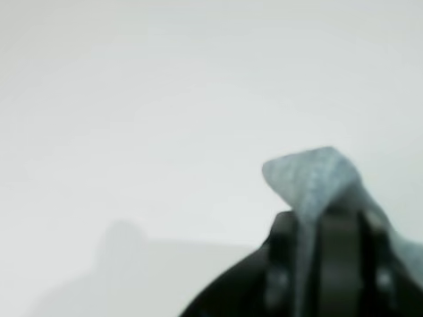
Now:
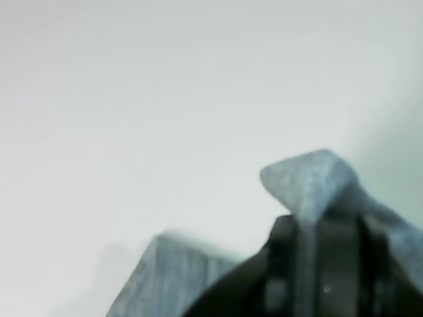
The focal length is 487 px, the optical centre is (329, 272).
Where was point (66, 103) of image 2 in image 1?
out of view
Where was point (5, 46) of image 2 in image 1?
out of view
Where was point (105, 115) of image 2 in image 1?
out of view
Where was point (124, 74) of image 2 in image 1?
out of view
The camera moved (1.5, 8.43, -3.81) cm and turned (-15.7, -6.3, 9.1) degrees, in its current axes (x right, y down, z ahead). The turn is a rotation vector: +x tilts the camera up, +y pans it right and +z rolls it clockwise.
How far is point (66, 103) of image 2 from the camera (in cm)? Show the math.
In image 1: out of view, so can't triangulate
Depth by eye ≈ 21.7 cm
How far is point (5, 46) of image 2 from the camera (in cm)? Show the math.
In image 1: out of view, so can't triangulate
Depth by eye ≈ 21.0 cm
